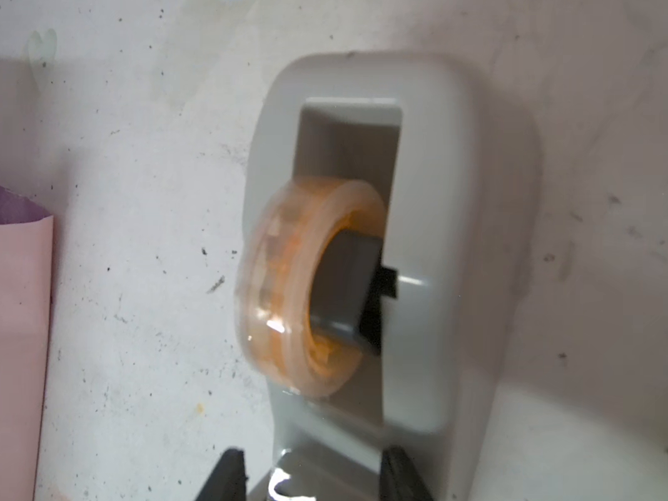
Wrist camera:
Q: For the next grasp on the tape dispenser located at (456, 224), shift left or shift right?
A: Right for the tape dispenser located at (456, 224).
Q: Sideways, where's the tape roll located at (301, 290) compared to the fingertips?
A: My estimate is 0.1 cm to the left.
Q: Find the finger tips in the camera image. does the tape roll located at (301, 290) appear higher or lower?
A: The tape roll located at (301, 290) is higher in the camera image.
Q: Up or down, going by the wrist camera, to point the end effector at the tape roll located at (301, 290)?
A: The gripper should go up.
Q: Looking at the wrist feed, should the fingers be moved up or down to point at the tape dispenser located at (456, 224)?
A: Needs to go up.
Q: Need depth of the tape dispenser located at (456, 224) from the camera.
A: 7.2 cm or so.
